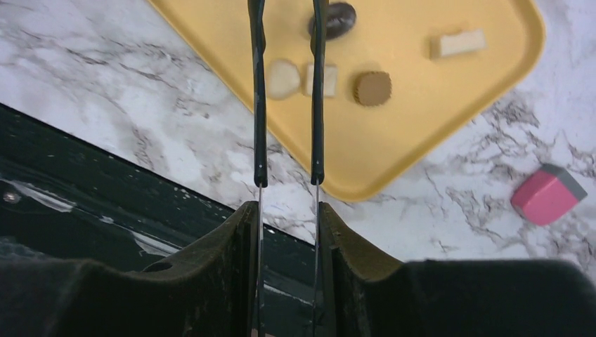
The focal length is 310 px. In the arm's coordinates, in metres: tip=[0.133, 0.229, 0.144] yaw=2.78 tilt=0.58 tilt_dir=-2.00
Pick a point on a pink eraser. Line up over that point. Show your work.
Pink eraser: at (549, 193)
Spot straight below the gripper: (288, 151)
Gap right in the image ≈ 0.242 m
Gap up in the image ≈ -0.043 m
Image right, in the arm's axes = (cos(yaw), sin(yaw)) = (cos(2.78), sin(2.78)) = (-0.935, 0.354)
Image up, in the arm's axes = (-sin(yaw), cos(yaw)) = (-0.354, -0.935)
Move = gap right × image right + gap up × image up = 0.242 × (-0.935, 0.354) + (-0.043) × (-0.354, -0.935) = (-0.211, 0.126) m
New position = tip + move = (0.133, 0.229) + (-0.211, 0.126) = (-0.078, 0.355) m
Length of the move = √((-0.211)² + 0.126²) = 0.246 m
Lined up before moving (within 0.02 m)? 0.246 ≥ 0.02, so no
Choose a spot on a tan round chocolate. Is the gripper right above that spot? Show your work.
Tan round chocolate: at (373, 82)
Spot straight below the gripper: (288, 151)
Gap right in the image ≈ 0.068 m
Gap up in the image ≈ 0.058 m
Image right, in the arm's axes = (cos(yaw), sin(yaw)) = (cos(2.78), sin(2.78)) = (-0.935, 0.354)
Image up, in the arm's axes = (-sin(yaw), cos(yaw)) = (-0.354, -0.935)
Move = gap right × image right + gap up × image up = 0.068 × (-0.935, 0.354) + 0.058 × (-0.354, -0.935) = (-0.084, -0.030) m
New position = tip + move = (0.133, 0.229) + (-0.084, -0.030) = (0.049, 0.199) m
Length of the move = √((-0.084)² + (-0.030)²) = 0.089 m
Lined up (within 0.02 m)? 0.089 ≥ 0.02, so no
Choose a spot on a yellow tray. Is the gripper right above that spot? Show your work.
Yellow tray: at (381, 137)
Spot straight below the gripper: (288, 151)
Gap right in the image ≈ 0.084 m
Gap up in the image ≈ 0.009 m
Image right, in the arm's axes = (cos(yaw), sin(yaw)) = (cos(2.78), sin(2.78)) = (-0.935, 0.354)
Image up, in the arm's axes = (-sin(yaw), cos(yaw)) = (-0.354, -0.935)
Move = gap right × image right + gap up × image up = 0.084 × (-0.935, 0.354) + 0.009 × (-0.354, -0.935) = (-0.082, 0.021) m
New position = tip + move = (0.133, 0.229) + (-0.082, 0.021) = (0.051, 0.250) m
Length of the move = √((-0.082)² + 0.021²) = 0.085 m
Lined up (within 0.02 m)? 0.085 ≥ 0.02, so no
